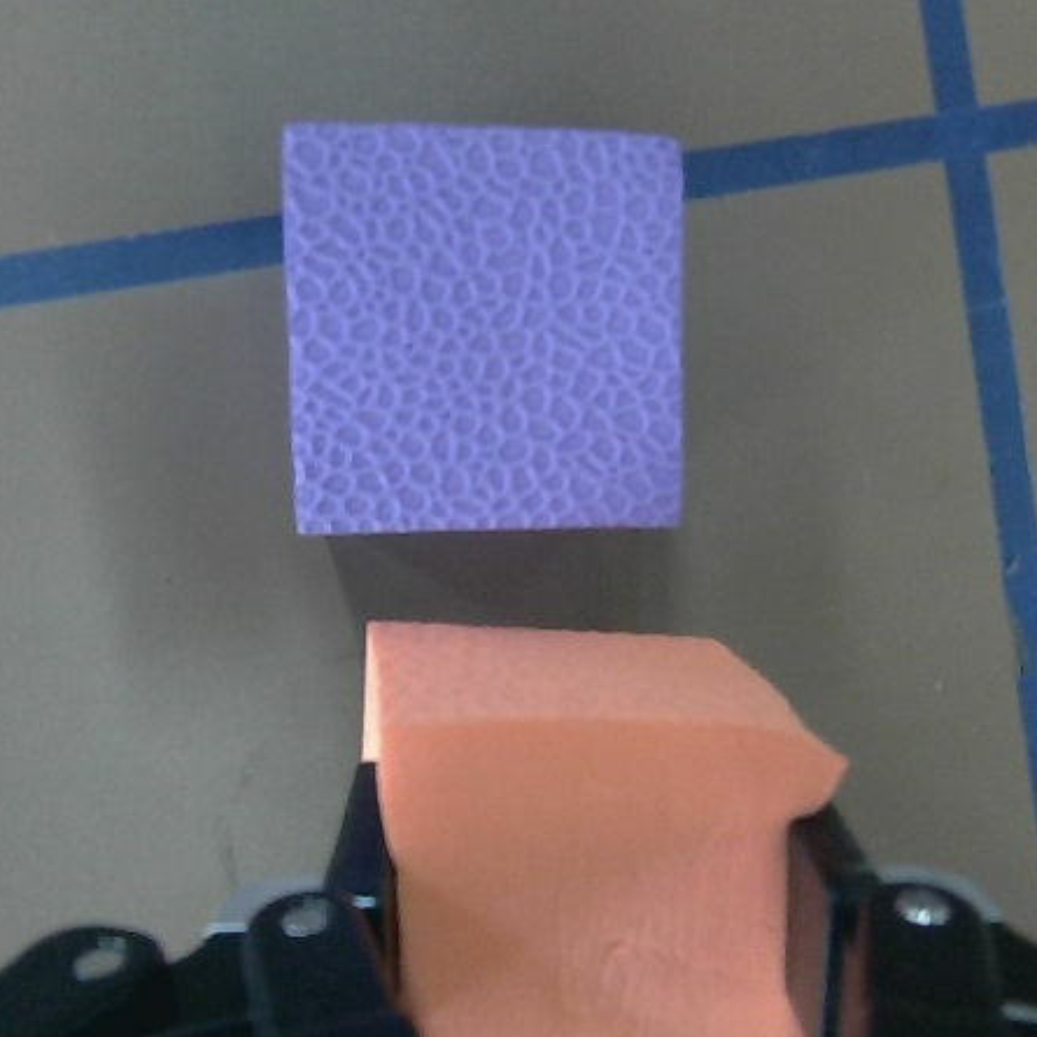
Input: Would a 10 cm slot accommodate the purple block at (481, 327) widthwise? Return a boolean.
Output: True
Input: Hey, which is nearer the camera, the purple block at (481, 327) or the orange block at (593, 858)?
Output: The orange block is the nearer one.
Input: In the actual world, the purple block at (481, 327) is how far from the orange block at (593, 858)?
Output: I'd say 7.9 cm.
